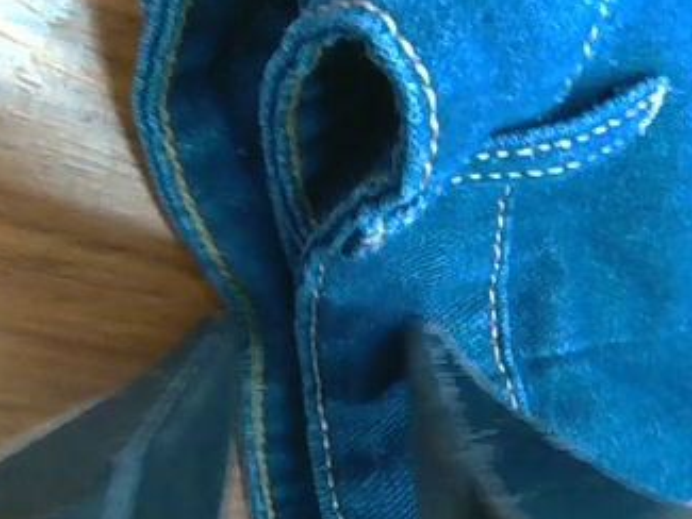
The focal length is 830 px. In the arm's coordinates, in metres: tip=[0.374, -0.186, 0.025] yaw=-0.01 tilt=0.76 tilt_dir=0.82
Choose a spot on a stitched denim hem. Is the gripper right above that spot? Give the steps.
Stitched denim hem: at (311, 515)
Where the gripper would land: (321, 339)
Error right in the image ≈ -0.004 m
Error up in the image ≈ -0.035 m
Image right, in the arm's axes = (cos(yaw), sin(yaw)) = (cos(-0.01), sin(-0.01)) = (1.000, -0.010)
Image up, in the arm's axes = (-sin(yaw), cos(yaw)) = (0.010, 1.000)
Move = error right * image right + error up * image up = -0.004 * (1.000, -0.010) + (-0.035) * (0.010, 1.000) = (-0.004, -0.035) m
Goal = tip + move = (0.374, -0.186) + (-0.004, -0.035) = (0.370, -0.221) m
Length of the move = sqrt((-0.004)^2 + (-0.035)^2) = 0.035 m
Lined up (within 0.02 m)? 0.035 >= 0.02, so no
